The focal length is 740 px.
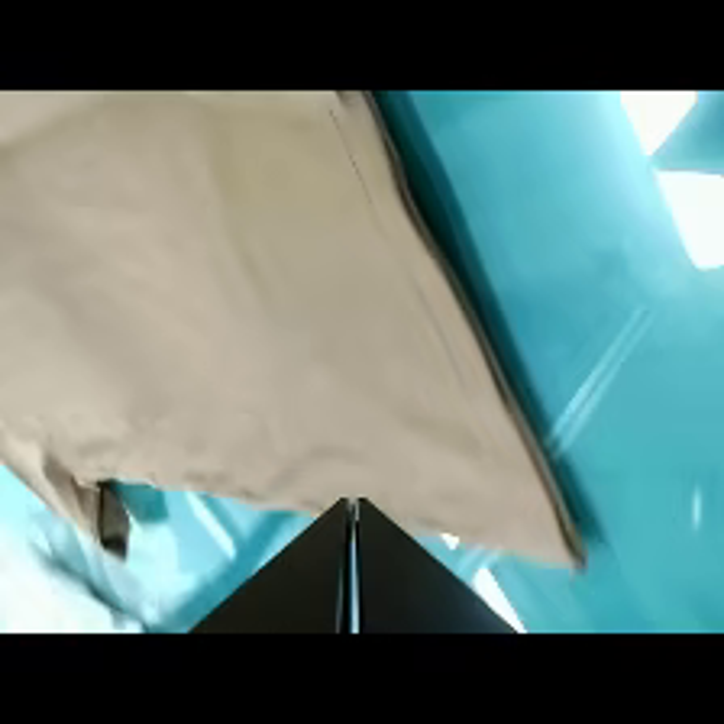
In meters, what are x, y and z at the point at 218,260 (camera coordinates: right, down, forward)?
(-0.043, -0.063, 0.330)

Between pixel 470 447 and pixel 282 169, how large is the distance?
0.455 ft

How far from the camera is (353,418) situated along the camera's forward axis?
1.137ft

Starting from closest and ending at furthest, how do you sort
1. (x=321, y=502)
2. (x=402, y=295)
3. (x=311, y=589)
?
(x=311, y=589) < (x=402, y=295) < (x=321, y=502)

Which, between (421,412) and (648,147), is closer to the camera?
(648,147)

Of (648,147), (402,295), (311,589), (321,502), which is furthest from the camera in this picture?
(321,502)

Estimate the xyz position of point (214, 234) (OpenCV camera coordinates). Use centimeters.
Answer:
(-4.3, -7.3, 32.0)

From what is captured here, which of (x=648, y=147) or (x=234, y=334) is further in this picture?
(x=234, y=334)

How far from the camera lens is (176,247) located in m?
0.34

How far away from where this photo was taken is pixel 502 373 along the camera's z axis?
28.6 centimetres

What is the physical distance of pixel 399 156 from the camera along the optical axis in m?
0.25

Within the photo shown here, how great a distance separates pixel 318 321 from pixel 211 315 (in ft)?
0.21

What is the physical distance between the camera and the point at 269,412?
0.38 meters

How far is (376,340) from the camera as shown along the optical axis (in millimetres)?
307

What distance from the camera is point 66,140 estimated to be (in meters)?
0.34

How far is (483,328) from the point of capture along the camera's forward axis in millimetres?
277

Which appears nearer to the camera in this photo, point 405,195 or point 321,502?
point 405,195

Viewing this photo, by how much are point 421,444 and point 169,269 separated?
5.72 inches

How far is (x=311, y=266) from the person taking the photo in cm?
30.0

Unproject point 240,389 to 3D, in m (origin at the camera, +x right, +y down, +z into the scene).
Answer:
(-0.038, -0.007, 0.383)

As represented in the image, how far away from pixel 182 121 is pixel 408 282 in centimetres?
10.9

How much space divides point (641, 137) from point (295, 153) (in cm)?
11.7
